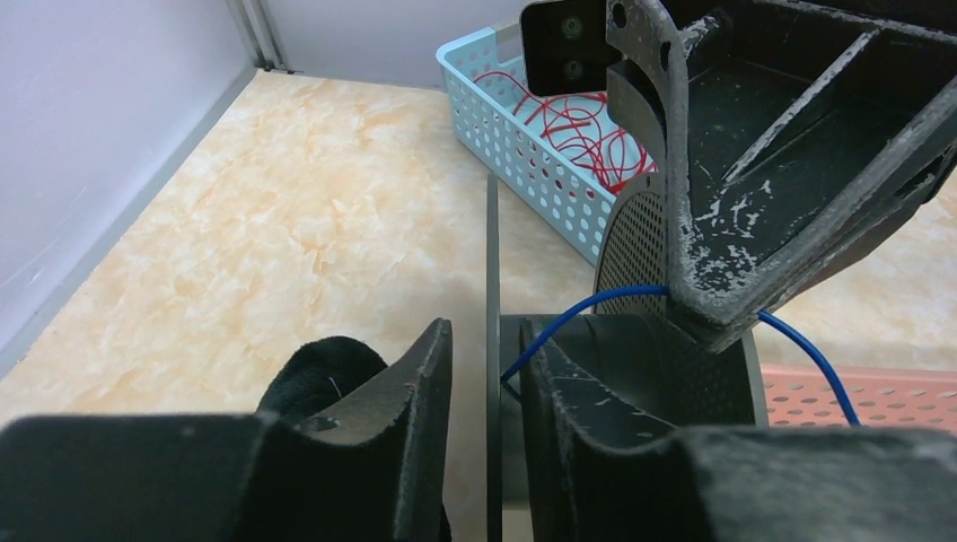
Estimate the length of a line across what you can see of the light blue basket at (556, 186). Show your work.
True size ≈ 21.5 cm
Opposite edges: (462, 37), (587, 259)
Size in pixels = sqrt((587 - 462)^2 + (259 - 37)^2) = 255 px
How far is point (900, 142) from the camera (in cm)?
9.4
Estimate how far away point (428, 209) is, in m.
0.416
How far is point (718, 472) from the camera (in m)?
0.032
